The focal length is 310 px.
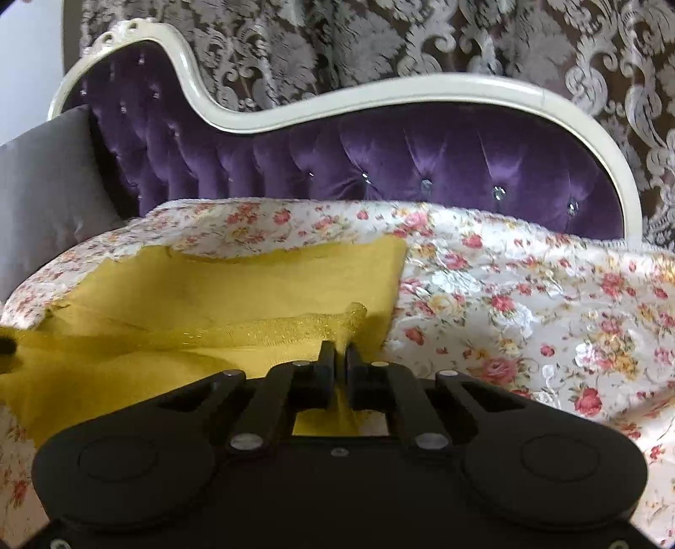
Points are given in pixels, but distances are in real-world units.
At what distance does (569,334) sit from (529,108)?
28.0 cm

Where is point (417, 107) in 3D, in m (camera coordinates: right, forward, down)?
(0.102, 0.367, -0.226)

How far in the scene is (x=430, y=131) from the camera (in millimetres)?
361

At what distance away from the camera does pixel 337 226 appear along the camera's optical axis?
0.382 meters

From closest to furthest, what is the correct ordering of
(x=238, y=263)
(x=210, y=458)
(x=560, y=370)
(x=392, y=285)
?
(x=210, y=458)
(x=560, y=370)
(x=392, y=285)
(x=238, y=263)

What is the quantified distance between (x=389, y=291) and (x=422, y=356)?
0.058 meters

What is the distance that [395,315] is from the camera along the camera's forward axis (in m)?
0.226

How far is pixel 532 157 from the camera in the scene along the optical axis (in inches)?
12.16

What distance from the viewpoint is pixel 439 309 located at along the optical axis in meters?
0.234

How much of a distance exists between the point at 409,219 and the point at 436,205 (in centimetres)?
3.8

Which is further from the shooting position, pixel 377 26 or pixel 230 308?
pixel 377 26

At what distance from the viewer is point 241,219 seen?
44.4cm

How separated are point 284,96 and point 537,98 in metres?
0.414

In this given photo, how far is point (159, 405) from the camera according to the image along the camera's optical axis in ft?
0.213

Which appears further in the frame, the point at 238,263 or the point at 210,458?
the point at 238,263

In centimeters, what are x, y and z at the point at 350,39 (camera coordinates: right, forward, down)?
(1.5, 37.0, -35.3)

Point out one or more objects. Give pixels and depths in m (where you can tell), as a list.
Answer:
- grey cushion (42, 177)
- purple tufted backrest (421, 169): 0.382 m

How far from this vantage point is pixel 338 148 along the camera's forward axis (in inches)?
16.95
